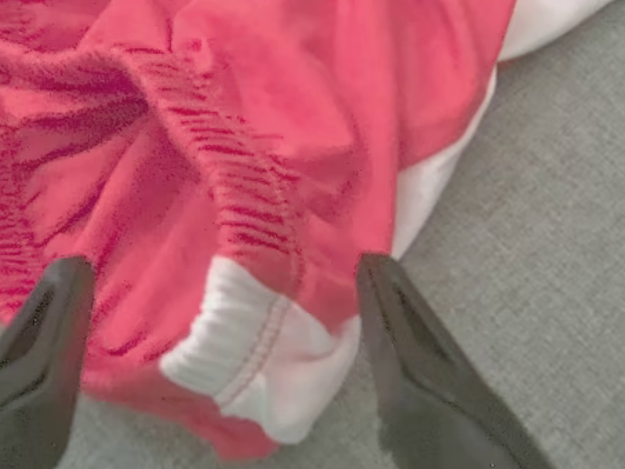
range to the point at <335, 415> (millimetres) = 145
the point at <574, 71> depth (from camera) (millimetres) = 211
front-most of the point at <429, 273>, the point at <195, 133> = point at <195, 133>
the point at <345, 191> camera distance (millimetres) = 140
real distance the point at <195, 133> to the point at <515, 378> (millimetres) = 93
